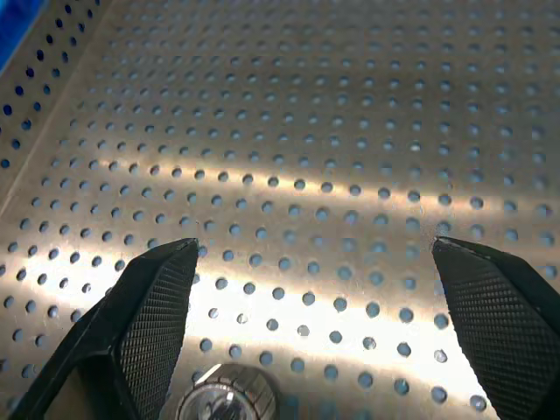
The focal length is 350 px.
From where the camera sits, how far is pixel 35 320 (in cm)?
20.1

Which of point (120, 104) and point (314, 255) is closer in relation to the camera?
point (314, 255)

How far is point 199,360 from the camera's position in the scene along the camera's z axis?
0.581ft

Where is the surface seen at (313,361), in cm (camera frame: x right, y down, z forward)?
(1.9, 7.5, 16.9)

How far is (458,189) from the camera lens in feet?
0.633

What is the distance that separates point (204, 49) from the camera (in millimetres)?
271

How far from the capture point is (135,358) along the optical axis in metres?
0.062

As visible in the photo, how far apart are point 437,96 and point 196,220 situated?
173 mm

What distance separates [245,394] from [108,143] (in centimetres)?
19.1

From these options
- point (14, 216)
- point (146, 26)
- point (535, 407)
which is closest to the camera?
point (535, 407)

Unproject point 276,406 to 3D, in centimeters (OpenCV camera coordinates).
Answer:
(0.1, 9.3, 16.3)

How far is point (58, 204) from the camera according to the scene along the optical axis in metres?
0.236

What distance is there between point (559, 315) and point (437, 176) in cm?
14.8

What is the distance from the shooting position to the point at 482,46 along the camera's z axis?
0.753 feet

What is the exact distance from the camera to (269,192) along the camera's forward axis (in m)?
0.216

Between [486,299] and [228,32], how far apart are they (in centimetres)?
26.7

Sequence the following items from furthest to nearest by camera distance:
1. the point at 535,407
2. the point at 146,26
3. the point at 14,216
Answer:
the point at 146,26 > the point at 14,216 > the point at 535,407

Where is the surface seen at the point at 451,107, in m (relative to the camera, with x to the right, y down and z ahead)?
(0.111, -0.064, 0.216)

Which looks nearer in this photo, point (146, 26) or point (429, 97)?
point (429, 97)

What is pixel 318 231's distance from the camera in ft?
0.648

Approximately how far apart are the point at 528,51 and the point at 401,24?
3.32 inches
